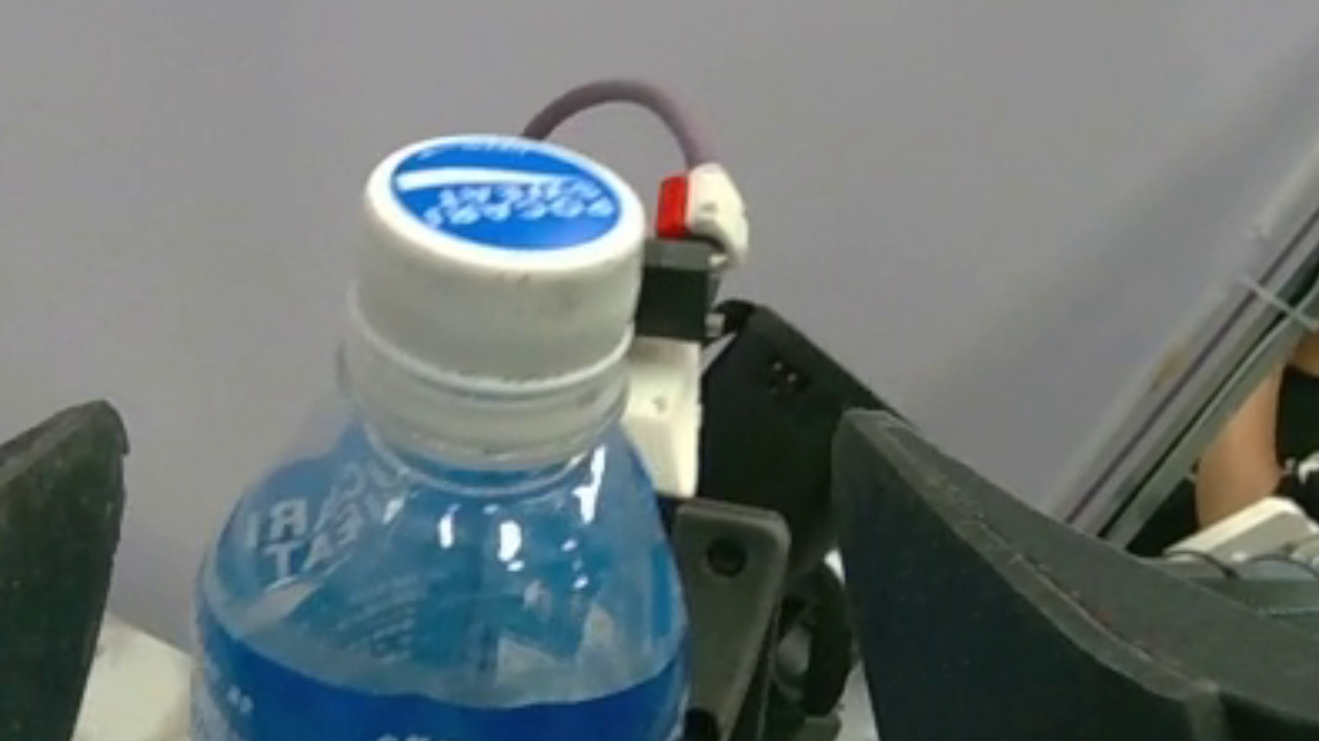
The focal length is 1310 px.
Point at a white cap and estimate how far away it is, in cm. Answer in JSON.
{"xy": [499, 282], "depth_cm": 12.6}
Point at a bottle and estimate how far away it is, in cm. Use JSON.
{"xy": [439, 699], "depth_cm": 13.8}
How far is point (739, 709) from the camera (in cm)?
24.7
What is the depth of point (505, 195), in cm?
13.5
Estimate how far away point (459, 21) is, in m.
0.706
